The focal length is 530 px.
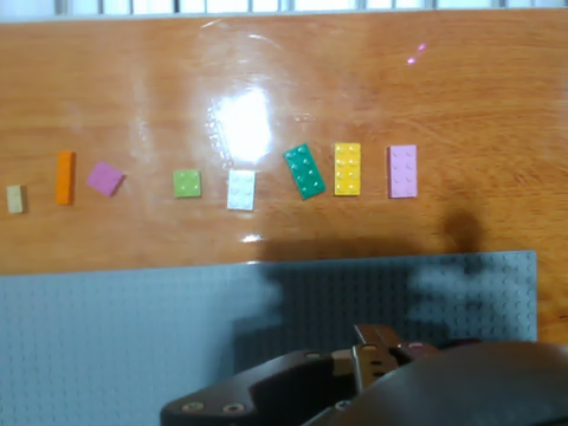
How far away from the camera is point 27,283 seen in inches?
13.16

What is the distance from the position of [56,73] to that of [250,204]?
14.3 centimetres

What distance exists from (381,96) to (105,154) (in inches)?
6.98

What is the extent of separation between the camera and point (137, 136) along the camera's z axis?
33.5 centimetres

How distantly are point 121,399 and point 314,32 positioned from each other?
262 mm

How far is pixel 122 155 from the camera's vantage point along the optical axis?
0.335m

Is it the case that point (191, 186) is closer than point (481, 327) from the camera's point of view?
Yes

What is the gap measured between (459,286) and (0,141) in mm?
304

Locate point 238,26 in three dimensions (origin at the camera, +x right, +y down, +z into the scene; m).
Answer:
(-0.028, -0.116, 0.335)

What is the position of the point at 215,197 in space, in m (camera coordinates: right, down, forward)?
(-0.043, -0.010, 0.339)

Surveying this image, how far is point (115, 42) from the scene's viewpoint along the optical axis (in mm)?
331

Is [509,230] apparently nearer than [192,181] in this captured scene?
No

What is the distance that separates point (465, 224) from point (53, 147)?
0.870 feet

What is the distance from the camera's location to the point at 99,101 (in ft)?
1.091

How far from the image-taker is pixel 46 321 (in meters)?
0.336

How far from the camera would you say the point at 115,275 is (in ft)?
1.107

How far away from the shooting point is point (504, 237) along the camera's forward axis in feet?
1.149

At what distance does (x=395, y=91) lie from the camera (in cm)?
34.2

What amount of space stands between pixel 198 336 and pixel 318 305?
0.080 meters

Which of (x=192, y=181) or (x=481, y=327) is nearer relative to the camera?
(x=192, y=181)

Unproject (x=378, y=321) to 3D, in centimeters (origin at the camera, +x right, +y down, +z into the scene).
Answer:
(6.1, 7.0, 34.8)
